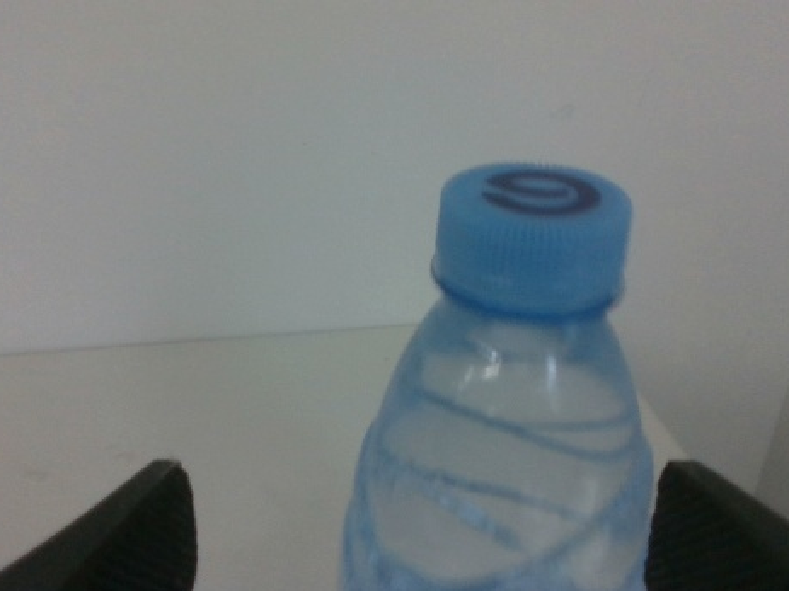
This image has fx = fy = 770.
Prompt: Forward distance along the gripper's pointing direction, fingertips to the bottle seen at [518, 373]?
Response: I'd say 242mm.

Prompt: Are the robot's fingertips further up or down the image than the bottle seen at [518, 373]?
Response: In the image, the robot's fingertips appear further down.

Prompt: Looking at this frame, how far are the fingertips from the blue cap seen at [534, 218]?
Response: It measures 285mm.

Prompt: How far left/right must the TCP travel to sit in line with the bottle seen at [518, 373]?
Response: Something like 58mm right.

